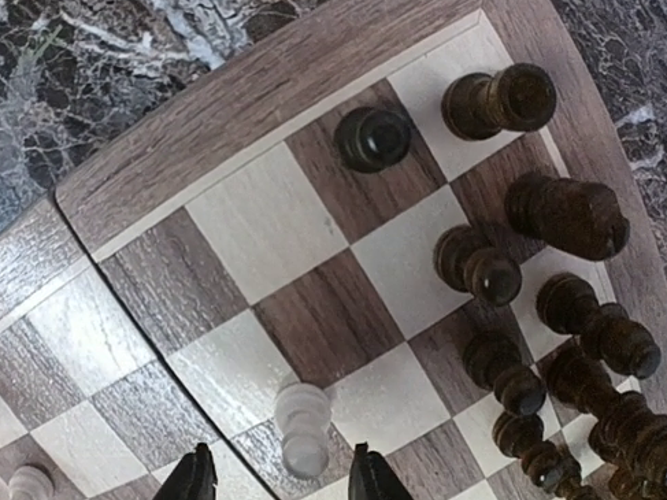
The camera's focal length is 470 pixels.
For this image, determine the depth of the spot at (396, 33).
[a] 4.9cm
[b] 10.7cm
b
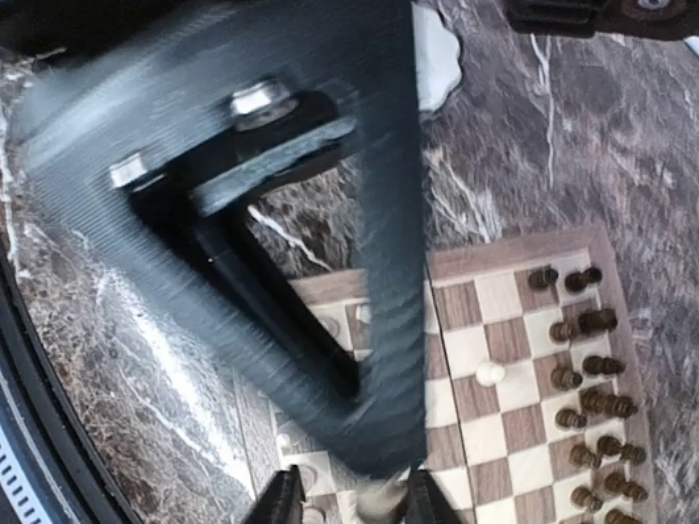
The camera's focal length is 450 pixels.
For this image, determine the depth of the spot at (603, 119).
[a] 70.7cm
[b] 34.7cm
b
